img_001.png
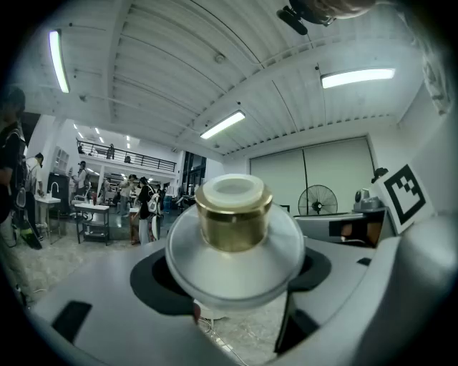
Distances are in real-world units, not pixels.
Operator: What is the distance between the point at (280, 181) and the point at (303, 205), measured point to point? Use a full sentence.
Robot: The real-world distance between the point at (280, 181) and the point at (303, 205) is approximately 1.1m.
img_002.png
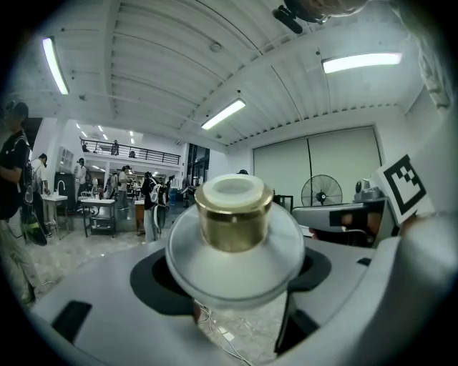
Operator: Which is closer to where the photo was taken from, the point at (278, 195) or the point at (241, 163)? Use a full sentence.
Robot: Between the point at (278, 195) and the point at (241, 163), the lens is nearest to the point at (278, 195).
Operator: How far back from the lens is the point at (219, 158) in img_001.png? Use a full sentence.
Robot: The camera sees the point at (219, 158) in img_001.png at a depth of 4.2m.
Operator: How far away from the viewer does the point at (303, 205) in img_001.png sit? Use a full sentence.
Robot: The point at (303, 205) in img_001.png appears at a camera distance of 1.9m.
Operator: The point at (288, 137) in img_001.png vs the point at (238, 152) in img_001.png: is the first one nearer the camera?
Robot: yes
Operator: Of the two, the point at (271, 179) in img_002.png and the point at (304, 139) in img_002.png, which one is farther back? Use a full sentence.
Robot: Of the point at (271, 179) in img_002.png and the point at (304, 139) in img_002.png, the one farther from the camera is the point at (271, 179) in img_002.png.
